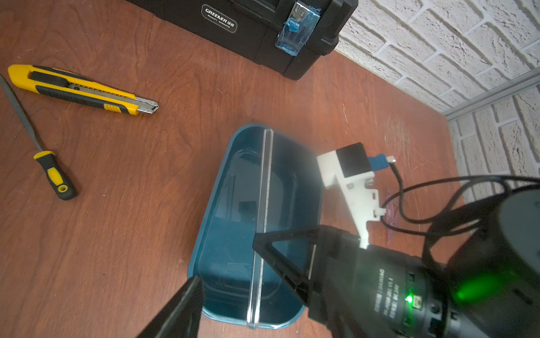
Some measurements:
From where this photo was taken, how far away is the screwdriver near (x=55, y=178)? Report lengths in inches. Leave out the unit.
8.8
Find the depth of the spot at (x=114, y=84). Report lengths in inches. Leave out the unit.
11.3
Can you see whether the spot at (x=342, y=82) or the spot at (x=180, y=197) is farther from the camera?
spot at (x=342, y=82)
